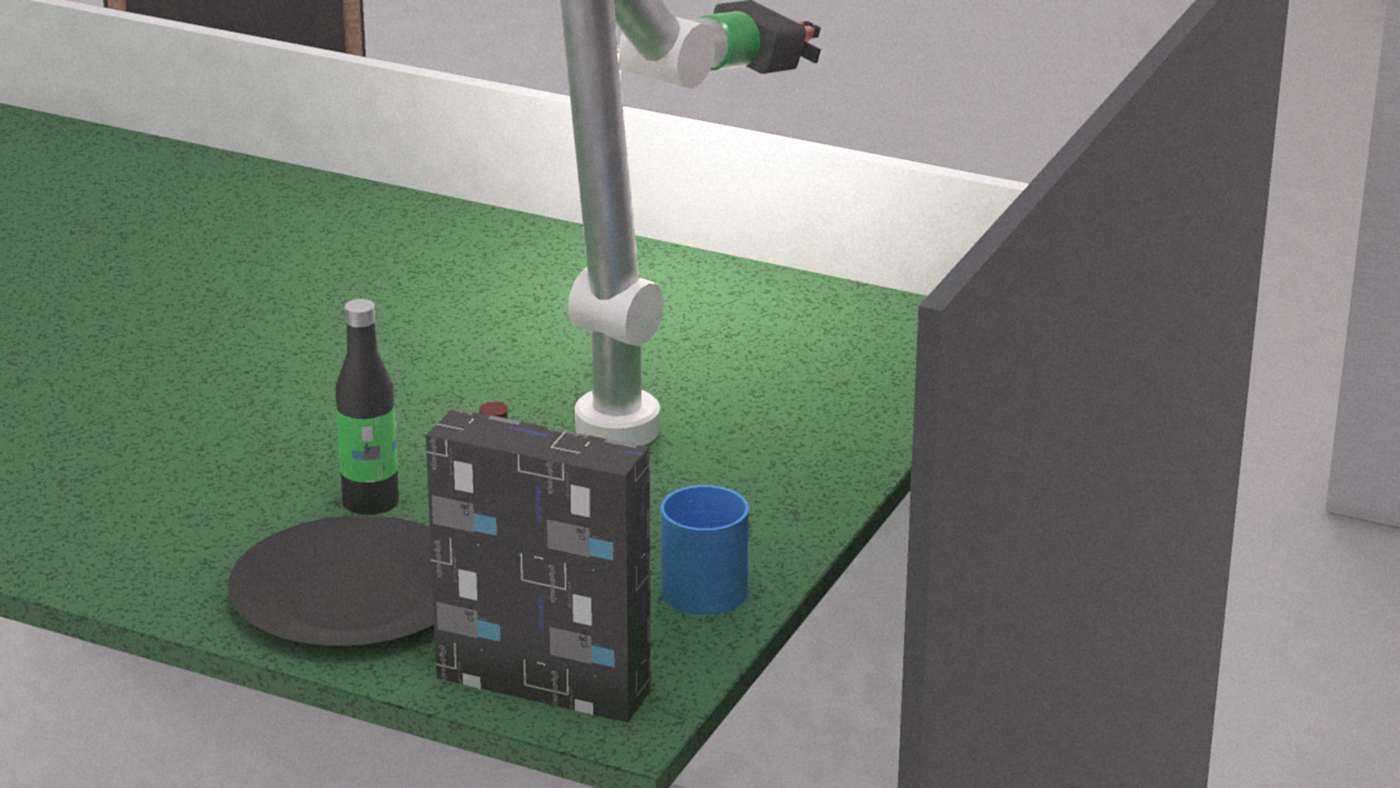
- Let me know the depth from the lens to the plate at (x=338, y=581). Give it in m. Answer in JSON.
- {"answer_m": 3.00}
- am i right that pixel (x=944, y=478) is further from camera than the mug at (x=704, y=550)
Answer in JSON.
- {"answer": false}
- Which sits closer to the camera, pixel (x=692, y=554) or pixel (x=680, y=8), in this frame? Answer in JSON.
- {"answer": "pixel (x=692, y=554)"}
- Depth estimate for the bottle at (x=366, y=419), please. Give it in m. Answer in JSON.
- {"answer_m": 3.07}
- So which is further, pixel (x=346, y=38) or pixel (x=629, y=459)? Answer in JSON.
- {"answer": "pixel (x=346, y=38)"}
